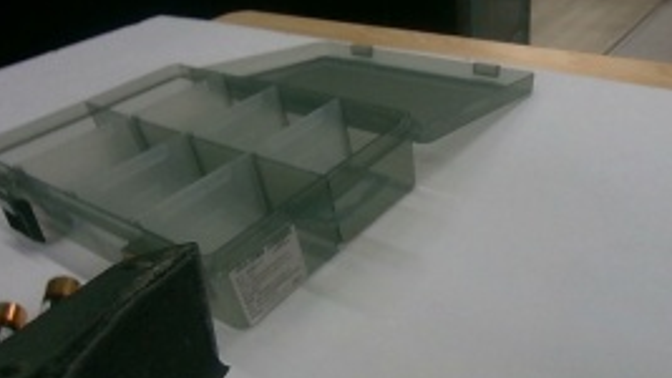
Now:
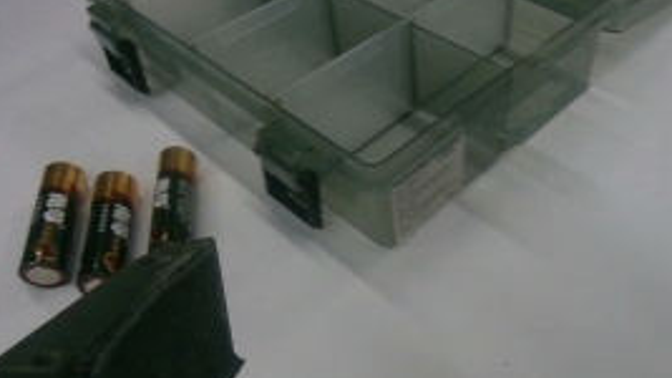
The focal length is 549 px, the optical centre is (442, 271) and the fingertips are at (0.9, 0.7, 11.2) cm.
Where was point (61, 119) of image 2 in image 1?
out of view
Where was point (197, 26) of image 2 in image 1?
[83, 180]
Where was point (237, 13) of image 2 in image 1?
[115, 166]
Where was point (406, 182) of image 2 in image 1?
[244, 269]
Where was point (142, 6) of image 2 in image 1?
[34, 171]
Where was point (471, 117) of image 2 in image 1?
[298, 214]
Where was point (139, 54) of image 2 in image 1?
[34, 210]
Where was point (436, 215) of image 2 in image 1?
[286, 299]
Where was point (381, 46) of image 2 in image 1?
[229, 175]
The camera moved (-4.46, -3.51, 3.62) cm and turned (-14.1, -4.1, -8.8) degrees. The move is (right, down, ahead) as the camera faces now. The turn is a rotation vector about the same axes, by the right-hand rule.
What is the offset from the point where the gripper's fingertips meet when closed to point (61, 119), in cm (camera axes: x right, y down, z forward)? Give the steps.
Match in image 1: out of view, so can't triangulate
Depth by eye: about 23.6 cm
Right of the camera = (x - centre x) * depth / focal length = (61 - 442) * 23.6 / 549 = -16.4 cm
Down from the camera = (y - centre y) * depth / focal length = (119 - 271) * 23.6 / 549 = -6.5 cm
Offset = (right, down, depth) - fingertips = (-16.4, -6.5, 23.6) - (0.9, 0.7, 11.2) = (-17.3, -7.2, 12.4) cm
Between the fingers? no
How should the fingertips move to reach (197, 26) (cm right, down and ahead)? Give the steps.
Match in image 1: (83, 180)
Lens distortion: small
Corrected for the turn = (83, 180) rotated by (14.1, 4.1, 8.8) degrees = (138, -15)
Shift in x = 138 - 197 = -59 px
Pixels from centre = 138 - 442 = -304 px
Depth = (focal length * move right - pixels from centre * move ahead) / shift = (549 * (-4.46) - (-304) * 3.62) / (-59) = (-2448.54 - (-1100.48)) / (-59) = -1348.06 / (-59) = 22.8 cm
Right of the camera = (x - centre x) * depth / focal length = (197 - 442) * 22.8 / 549 = -10.2 cm
Down from the camera = (y - centre y) * depth / focal length = (26 - 271) * 22.8 / 549 = -10.2 cm
Offset = (right, down, depth) - fingertips = (-10.2, -10.2, 22.8) - (0.9, 0.7, 11.2) = (-11.1, -10.9, 11.6) cm
Between the fingers? no
